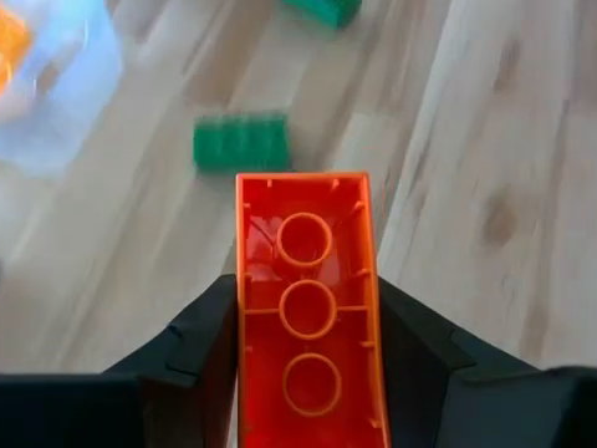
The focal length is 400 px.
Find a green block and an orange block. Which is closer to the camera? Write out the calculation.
Green block: pixel (241, 142), depth ≈ 26.0 cm
Orange block: pixel (310, 380), depth ≈ 9.0 cm
Depths: 9.0 < 26.0
Closer: orange block
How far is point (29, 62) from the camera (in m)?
0.228
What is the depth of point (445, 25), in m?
0.299
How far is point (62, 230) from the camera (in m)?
0.273
